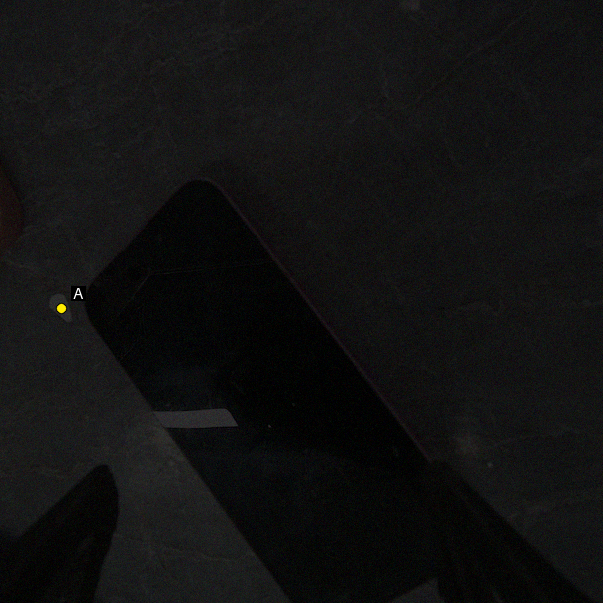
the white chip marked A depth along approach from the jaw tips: 7 cm
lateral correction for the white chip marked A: 8 cm to the left
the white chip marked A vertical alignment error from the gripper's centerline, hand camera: 1 cm up
